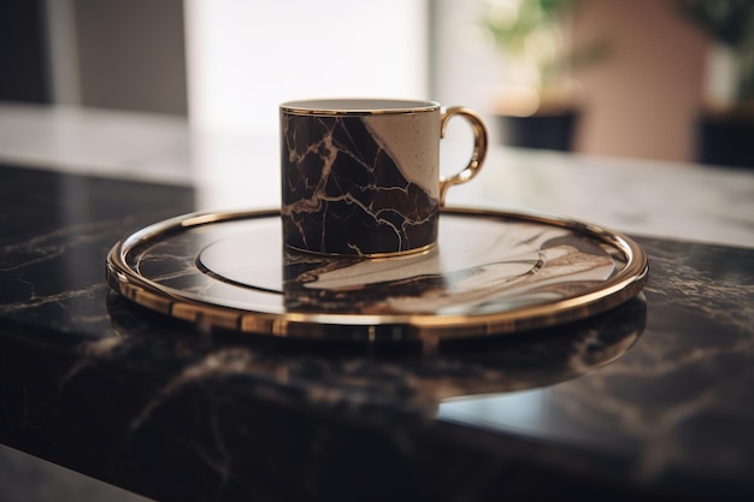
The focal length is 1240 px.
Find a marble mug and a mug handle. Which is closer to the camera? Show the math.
Marble mug: at (366, 173), depth ~ 54.3 cm
Mug handle: at (476, 148), depth ~ 61.0 cm
Depths: 54.3 < 61.0
Closer to the camera: marble mug
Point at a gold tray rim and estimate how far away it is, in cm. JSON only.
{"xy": [371, 323], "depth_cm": 46.7}
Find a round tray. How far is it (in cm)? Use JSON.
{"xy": [378, 291], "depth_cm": 50.9}
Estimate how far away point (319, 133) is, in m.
0.544
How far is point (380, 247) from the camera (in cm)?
55.3
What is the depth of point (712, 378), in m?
0.462
